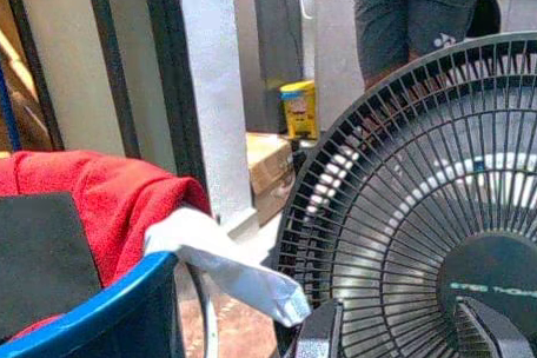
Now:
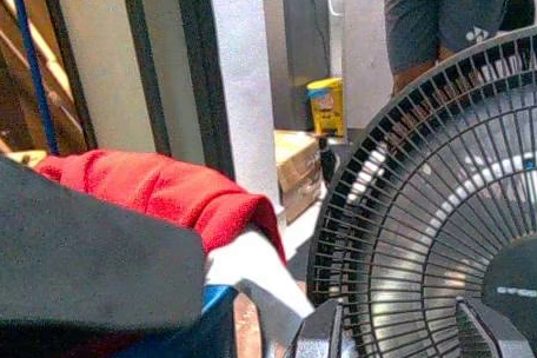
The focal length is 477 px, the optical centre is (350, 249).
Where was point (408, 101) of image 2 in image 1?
[366, 106]
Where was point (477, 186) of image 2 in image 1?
[432, 188]
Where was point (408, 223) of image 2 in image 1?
[367, 223]
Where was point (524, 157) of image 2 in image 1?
[475, 160]
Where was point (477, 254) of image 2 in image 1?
[432, 252]
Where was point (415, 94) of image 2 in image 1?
[373, 100]
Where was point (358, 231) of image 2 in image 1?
[321, 231]
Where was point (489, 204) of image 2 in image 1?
[443, 204]
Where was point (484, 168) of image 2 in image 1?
[438, 171]
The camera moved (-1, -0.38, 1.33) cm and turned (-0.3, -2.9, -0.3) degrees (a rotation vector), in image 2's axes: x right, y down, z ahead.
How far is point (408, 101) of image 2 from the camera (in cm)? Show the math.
In image 1: (366, 106)
Lens distortion: small
With the camera's turn undone = (366, 106) rotated by (0.3, 2.9, 0.3) degrees = (391, 103)
Shift in x = 391 − 408 = -17 px
Pixels from centre = 391 − 350 = 41 px
Depth = (focal length × move right − pixels from centre × move ahead) ÷ shift = (477 × (-1) − 41 × 1.33) ÷ (-17) = (-477 − 54.53) ÷ (-17) = -531.53 ÷ (-17) = 31.3 cm
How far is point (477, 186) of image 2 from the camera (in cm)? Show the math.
In image 1: (432, 188)
Lens distortion: small
With the camera's turn undone = (432, 188) rotated by (0.3, 2.9, 0.3) degrees = (457, 185)
Shift in x = 457 − 477 = -20 px
Pixels from centre = 457 − 350 = 107 px
Depth = (focal length × move right − pixels from centre × move ahead) ÷ shift = (477 × (-1) − 107 × 1.33) ÷ (-20) = (-477 − 142.31) ÷ (-20) = -619.31 ÷ (-20) = 31.0 cm
